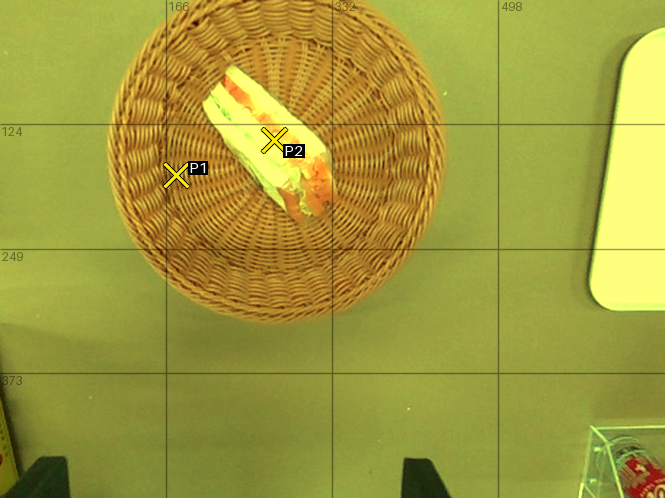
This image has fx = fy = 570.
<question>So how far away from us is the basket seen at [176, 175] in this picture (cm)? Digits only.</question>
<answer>53.7</answer>
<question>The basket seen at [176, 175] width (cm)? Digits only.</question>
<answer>29.2</answer>
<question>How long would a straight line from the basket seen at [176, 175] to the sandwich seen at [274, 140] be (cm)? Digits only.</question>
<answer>14.1</answer>
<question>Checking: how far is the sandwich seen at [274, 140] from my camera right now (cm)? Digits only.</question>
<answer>43.2</answer>
